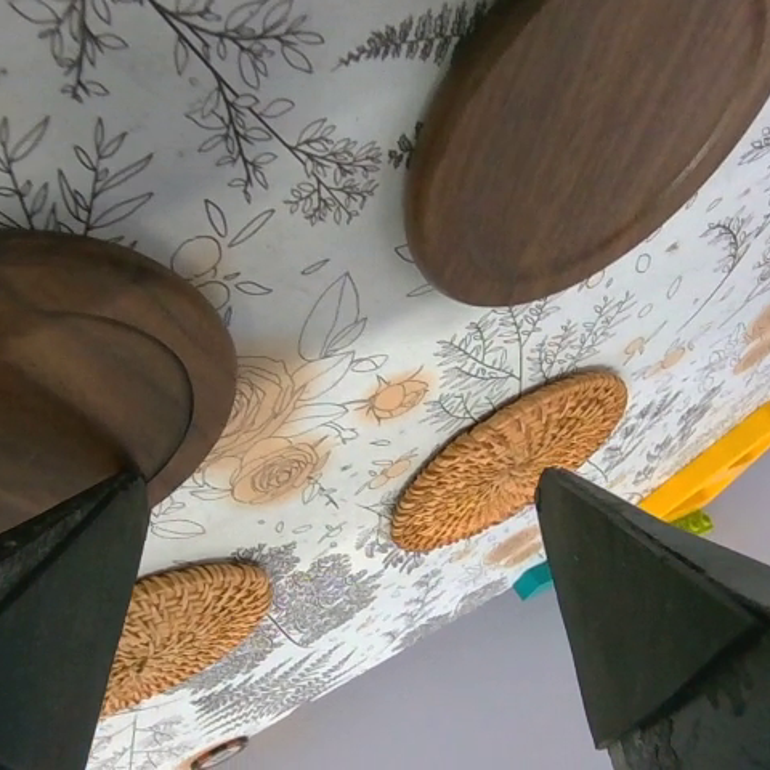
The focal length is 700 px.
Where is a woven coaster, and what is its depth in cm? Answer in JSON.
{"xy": [547, 432], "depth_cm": 25.4}
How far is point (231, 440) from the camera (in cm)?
16.9
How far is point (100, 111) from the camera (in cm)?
9.1
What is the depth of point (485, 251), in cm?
14.6
